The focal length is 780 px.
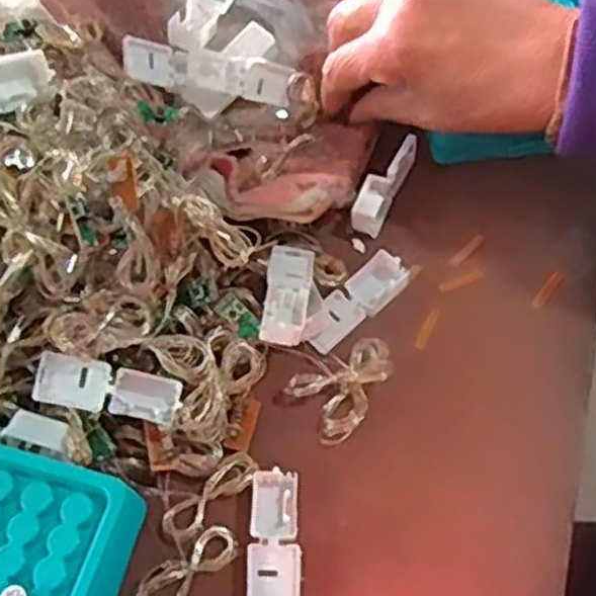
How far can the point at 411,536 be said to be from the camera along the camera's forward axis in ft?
1.002

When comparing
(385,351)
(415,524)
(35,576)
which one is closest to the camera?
(35,576)

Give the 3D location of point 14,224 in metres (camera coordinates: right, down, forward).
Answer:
(-0.104, -0.027, 0.286)

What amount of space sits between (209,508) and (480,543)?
0.108 m

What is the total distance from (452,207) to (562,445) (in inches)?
5.04

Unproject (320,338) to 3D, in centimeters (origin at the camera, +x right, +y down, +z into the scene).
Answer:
(1.0, 1.8, 34.5)

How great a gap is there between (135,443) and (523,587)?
16.3 centimetres

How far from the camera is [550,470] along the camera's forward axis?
1.058 feet

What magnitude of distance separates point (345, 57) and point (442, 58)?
0.157ft

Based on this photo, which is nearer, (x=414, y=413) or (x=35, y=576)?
(x=35, y=576)

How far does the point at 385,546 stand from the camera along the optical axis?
30.4cm

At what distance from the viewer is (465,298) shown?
14.30 inches

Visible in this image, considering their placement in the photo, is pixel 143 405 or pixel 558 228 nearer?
pixel 143 405

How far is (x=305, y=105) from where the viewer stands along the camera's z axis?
15.12 inches

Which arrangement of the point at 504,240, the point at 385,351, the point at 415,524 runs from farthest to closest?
the point at 504,240 > the point at 385,351 > the point at 415,524

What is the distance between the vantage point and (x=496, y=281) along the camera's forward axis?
36.7 cm

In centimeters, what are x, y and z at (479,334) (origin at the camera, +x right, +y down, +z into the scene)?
(8.2, 1.7, 35.4)

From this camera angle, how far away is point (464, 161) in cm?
39.6

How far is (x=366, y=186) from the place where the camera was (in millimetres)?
377

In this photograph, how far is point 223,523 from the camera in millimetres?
311

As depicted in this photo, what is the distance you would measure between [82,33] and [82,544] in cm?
22.1

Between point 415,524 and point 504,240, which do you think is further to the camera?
point 504,240

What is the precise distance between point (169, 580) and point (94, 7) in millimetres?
261
